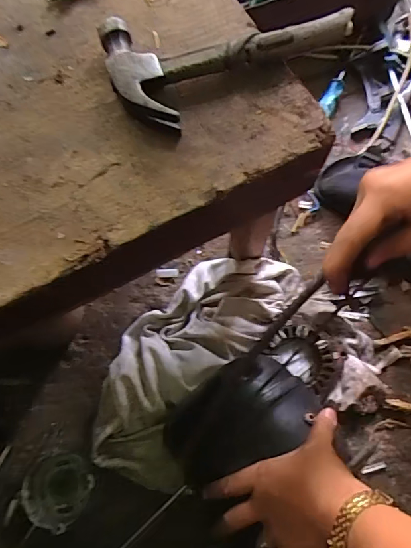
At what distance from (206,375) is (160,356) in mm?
66

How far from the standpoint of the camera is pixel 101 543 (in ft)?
1.69

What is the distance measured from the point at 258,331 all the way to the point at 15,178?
14.50 inches

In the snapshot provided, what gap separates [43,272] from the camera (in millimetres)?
290

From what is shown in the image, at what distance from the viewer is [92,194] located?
0.31 meters

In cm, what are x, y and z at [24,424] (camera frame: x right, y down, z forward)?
(-24.9, 20.8, 57.0)

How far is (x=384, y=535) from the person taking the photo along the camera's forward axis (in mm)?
257

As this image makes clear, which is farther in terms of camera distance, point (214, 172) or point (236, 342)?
point (236, 342)

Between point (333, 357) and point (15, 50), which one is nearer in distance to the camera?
point (15, 50)

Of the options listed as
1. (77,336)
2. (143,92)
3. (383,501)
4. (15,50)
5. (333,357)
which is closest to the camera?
(383,501)

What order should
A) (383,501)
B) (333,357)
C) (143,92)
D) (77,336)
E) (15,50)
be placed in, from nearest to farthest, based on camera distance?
(383,501), (143,92), (15,50), (333,357), (77,336)

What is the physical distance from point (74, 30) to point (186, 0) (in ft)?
0.34

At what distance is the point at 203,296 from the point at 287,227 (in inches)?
7.24

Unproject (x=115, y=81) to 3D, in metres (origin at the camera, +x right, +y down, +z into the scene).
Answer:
(-0.070, -0.149, 0.321)

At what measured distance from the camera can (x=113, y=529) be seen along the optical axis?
1.720 feet

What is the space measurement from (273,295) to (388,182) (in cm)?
33.9

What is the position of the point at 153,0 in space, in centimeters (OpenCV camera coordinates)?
(-4.7, -24.8, 37.5)

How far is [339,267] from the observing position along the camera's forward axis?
0.922 feet

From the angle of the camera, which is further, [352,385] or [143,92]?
[352,385]

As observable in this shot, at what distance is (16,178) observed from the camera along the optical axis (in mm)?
317

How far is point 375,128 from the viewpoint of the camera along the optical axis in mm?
703

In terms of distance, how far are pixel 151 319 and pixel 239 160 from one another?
321mm

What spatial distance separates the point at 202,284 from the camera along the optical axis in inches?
22.71
